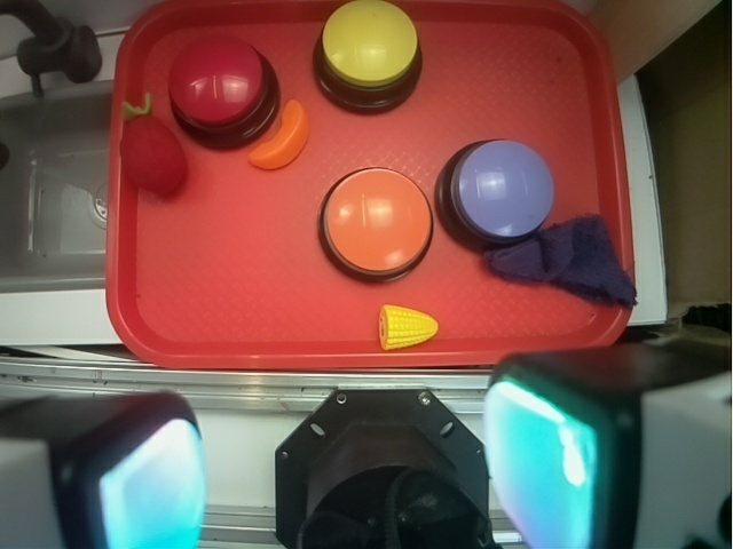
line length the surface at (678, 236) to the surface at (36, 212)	552 millimeters
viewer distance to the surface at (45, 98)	303 millimeters
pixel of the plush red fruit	(154, 154)
